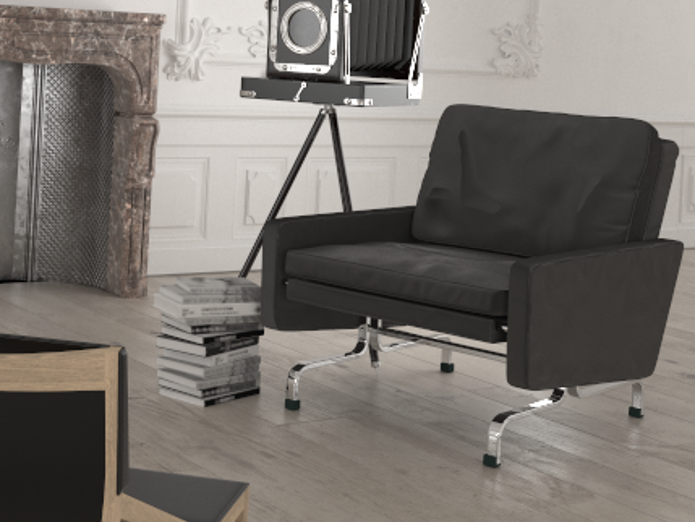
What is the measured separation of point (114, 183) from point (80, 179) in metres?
0.24

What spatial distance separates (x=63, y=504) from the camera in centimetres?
191

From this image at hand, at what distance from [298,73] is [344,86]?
0.65 ft

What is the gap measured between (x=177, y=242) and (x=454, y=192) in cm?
224

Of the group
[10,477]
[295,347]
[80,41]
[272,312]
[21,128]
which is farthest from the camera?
[21,128]

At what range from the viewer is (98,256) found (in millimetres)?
6424

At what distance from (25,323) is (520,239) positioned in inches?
78.8

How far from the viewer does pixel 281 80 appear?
17.1 ft

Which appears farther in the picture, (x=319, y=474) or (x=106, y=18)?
(x=106, y=18)

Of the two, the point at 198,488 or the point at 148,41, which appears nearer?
the point at 198,488

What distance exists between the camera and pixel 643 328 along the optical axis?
15.1 ft

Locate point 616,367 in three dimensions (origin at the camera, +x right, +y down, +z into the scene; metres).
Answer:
(0.79, 0.30, 4.49)

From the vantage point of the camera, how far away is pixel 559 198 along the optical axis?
4.80 meters

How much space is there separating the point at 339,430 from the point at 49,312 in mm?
1851

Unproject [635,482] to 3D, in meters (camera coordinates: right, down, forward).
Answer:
(0.78, 0.59, 4.19)

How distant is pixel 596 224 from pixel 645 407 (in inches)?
28.2

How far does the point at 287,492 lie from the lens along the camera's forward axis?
3.84 meters

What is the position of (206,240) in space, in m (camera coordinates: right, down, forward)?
(-0.68, -0.09, 7.00)

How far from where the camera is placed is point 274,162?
7.19 m

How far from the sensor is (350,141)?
24.4 feet

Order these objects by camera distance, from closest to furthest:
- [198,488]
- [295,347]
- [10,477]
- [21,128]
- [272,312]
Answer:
1. [10,477]
2. [198,488]
3. [272,312]
4. [295,347]
5. [21,128]

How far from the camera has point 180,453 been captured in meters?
4.09

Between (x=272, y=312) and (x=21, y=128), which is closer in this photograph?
(x=272, y=312)
